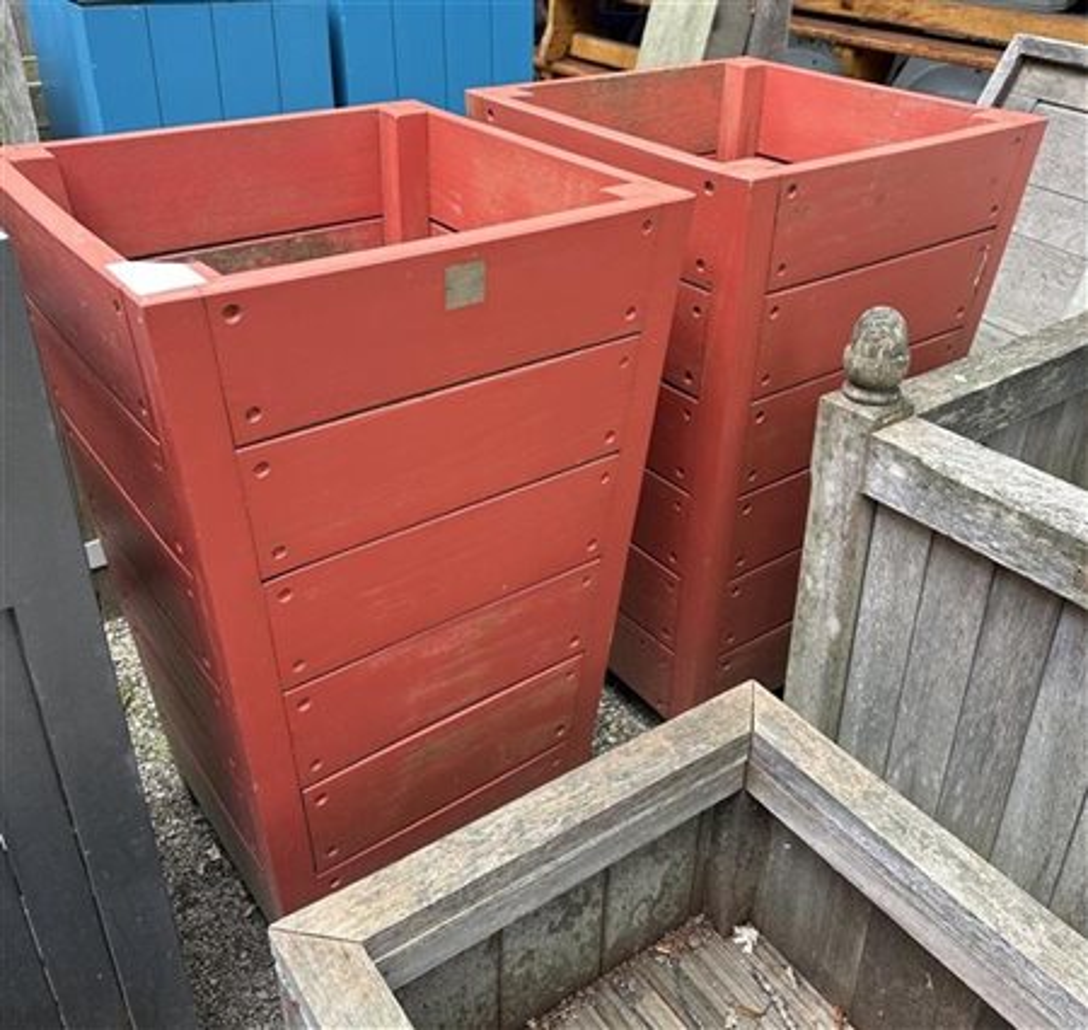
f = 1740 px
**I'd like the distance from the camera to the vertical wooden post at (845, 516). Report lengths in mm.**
2095 mm or so.

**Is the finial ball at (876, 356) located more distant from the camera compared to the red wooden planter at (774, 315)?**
no

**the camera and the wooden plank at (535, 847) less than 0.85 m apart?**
no

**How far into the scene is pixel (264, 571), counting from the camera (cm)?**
Roughly 190.4 cm from the viewpoint.

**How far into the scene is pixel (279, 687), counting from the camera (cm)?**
200.0 cm, roughly.

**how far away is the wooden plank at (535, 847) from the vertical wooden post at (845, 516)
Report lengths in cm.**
55.6 cm

